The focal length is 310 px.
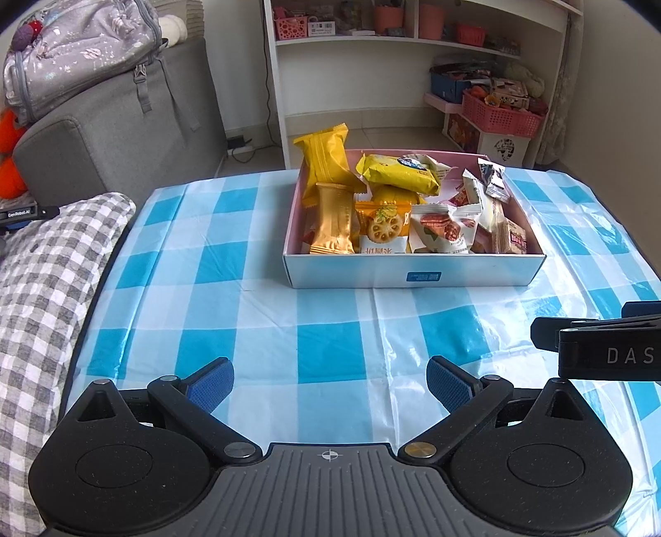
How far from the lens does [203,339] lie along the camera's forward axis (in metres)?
0.26

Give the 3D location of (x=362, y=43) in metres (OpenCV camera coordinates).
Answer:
(0.121, -0.951, 0.934)

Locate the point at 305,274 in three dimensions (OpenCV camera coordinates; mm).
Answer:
(-23, -10, 281)

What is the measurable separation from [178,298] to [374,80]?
1.22m

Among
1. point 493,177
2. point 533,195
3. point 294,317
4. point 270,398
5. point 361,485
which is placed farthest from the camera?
point 533,195

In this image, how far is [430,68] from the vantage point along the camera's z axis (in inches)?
40.57

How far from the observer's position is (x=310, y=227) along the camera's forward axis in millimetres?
333

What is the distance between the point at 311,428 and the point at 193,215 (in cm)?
30.7

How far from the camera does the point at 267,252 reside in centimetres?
32.7

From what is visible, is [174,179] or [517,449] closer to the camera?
[517,449]

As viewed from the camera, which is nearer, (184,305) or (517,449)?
(517,449)

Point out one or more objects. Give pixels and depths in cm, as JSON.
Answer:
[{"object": "blue-checked tablecloth", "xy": [322, 351], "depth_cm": 25.6}, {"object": "white snack box", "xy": [413, 273], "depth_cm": 27.1}]

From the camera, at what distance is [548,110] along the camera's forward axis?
0.79 m

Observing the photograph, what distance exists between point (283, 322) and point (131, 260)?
0.23m

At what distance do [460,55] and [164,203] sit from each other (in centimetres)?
127.7

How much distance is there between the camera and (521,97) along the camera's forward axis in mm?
758

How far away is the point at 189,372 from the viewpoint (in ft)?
0.80

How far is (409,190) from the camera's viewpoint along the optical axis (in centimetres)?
30.1
